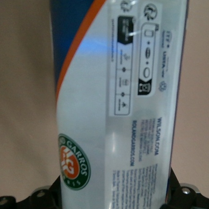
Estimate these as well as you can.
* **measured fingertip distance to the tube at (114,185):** 0.07 m.
